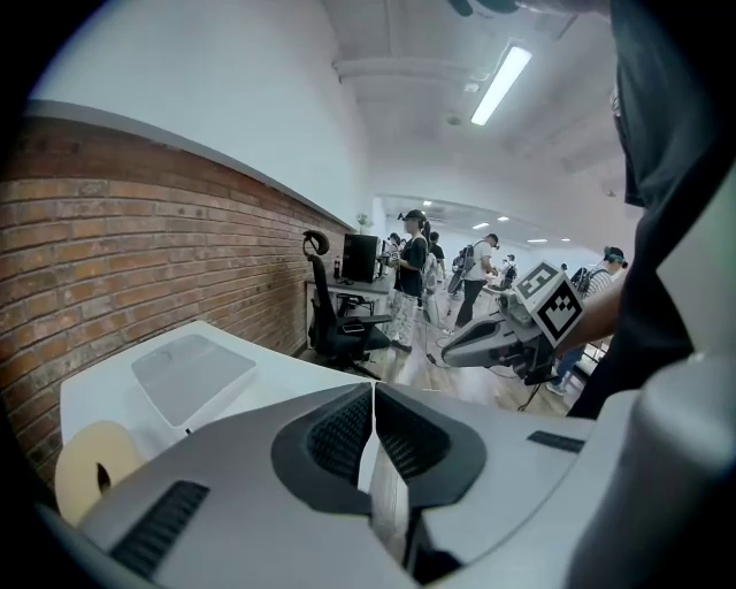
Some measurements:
(1) What's the depth to the point at 367,192? No need to be exact. Use a full sentence.
Solution: Relative to the camera, the point at 367,192 sits at a depth of 2.8 meters.
(2) What's the z-distance of the point at 324,182 from the camera? No need to be exact. Use a full sentence.
Solution: Measured from the camera, the point at 324,182 is 1.4 meters away.
(3) In terms of distance to the camera, which is greater: the point at 314,305 or the point at 419,139? Use a full sentence.
Solution: Of the point at 314,305 and the point at 419,139, the more distant from the viewpoint is the point at 419,139.
(4) Find the distance between the point at 429,186 and the camera. No need to be exact. Use a full sentence.
Solution: Looking through the camera, the point at 429,186 is about 2.6 meters away.
(5) Estimate the real-world distance between the point at 367,192 and the point at 419,139. No need to be exact. Use a full sentence.
Solution: The distance separating the point at 367,192 and the point at 419,139 is roughly 1.3 meters.
(6) Tell me the distance between the camera and the point at 389,142. No need to be exact. Use a full sentence.
Solution: The point at 389,142 is at a depth of 2.4 meters.
(7) Give me the range from the camera to the point at 335,245. No need to be exact. Use a full sentence.
Solution: The point at 335,245 is at a depth of 2.3 meters.
